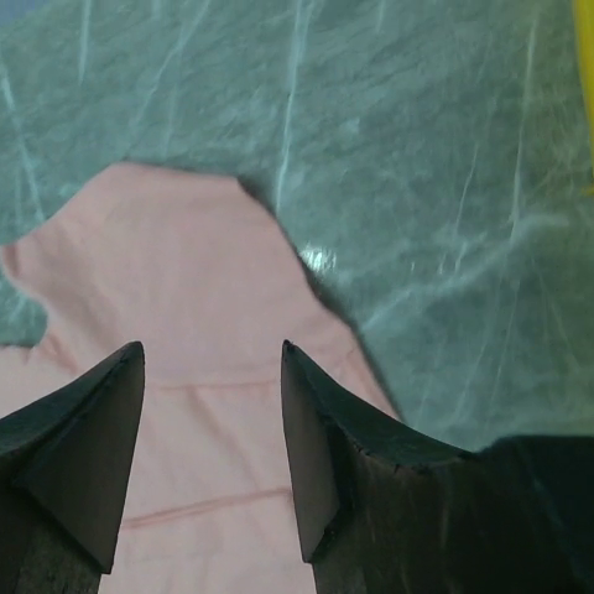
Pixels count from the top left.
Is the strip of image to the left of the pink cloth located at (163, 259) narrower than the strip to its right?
Yes
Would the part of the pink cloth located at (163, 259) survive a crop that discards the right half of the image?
Yes
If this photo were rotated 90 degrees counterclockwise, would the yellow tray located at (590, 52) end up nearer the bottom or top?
Top
